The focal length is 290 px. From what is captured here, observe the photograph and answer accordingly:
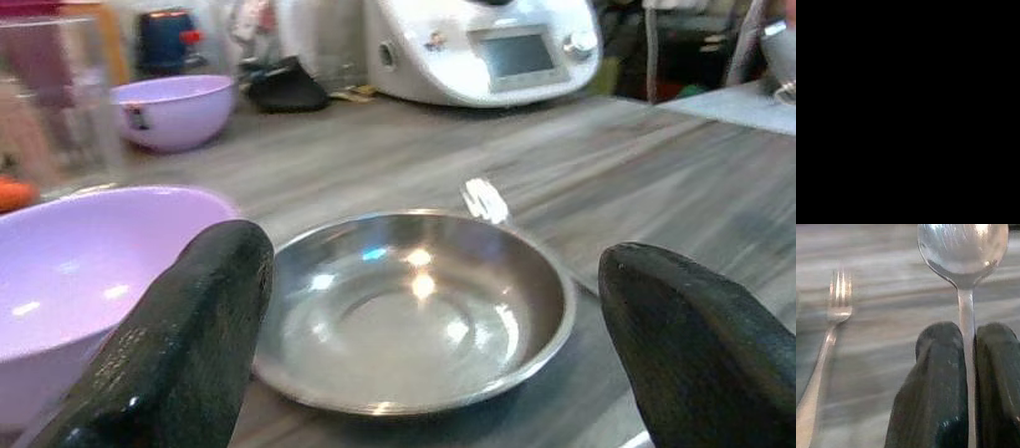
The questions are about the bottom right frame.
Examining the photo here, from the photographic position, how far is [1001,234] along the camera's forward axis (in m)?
0.118

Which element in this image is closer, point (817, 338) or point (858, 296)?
point (817, 338)

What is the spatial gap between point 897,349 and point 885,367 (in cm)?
2.2

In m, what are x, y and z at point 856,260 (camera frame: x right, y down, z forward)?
(-0.070, -0.104, 0.413)

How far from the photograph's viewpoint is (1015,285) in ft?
1.031

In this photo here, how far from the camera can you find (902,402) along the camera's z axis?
67 millimetres

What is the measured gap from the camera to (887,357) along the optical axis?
23.1 centimetres

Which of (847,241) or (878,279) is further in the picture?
(847,241)

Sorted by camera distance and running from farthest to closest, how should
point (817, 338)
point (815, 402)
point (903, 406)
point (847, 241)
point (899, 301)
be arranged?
1. point (847, 241)
2. point (899, 301)
3. point (817, 338)
4. point (815, 402)
5. point (903, 406)

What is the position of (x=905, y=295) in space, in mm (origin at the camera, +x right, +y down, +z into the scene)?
(-2, -43, 314)

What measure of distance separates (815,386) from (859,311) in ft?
0.330

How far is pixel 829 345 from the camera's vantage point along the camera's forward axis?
24.9cm

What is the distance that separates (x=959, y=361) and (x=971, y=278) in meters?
0.054

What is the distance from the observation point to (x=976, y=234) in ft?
0.380

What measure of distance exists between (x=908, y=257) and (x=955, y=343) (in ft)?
1.133

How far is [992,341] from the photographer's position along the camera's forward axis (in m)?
0.083

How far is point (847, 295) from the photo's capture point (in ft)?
1.058

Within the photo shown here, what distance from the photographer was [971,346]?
0.100 meters

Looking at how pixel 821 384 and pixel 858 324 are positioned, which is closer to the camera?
pixel 821 384

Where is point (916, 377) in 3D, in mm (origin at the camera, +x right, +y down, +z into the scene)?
(2, 10, 71)

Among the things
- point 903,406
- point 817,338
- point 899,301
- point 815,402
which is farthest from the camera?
point 899,301

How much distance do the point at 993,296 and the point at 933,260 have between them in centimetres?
19.1
